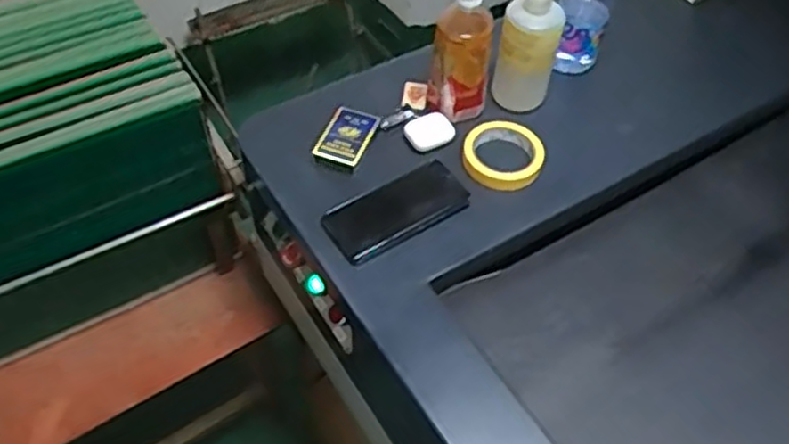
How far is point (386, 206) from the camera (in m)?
0.816
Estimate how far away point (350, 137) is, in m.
0.864
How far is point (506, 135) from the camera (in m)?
0.868
